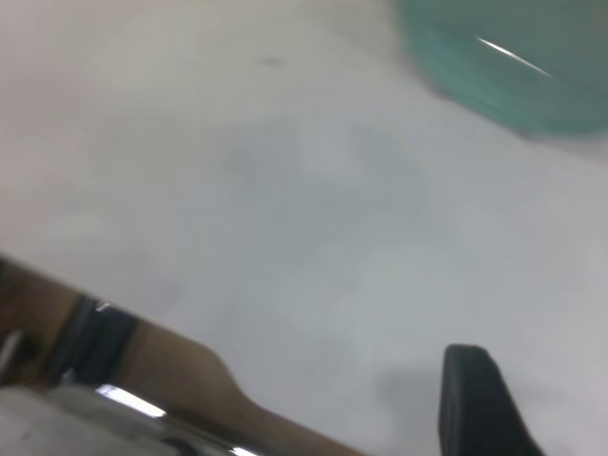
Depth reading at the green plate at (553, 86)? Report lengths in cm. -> 50.2
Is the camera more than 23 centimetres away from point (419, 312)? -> Yes.
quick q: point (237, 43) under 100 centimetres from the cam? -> Yes.
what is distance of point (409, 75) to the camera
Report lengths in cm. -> 53.3
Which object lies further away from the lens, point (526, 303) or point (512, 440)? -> point (526, 303)
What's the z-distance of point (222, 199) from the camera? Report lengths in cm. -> 52.3
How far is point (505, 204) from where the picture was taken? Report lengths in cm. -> 50.3
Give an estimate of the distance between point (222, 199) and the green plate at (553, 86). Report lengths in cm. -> 28.2
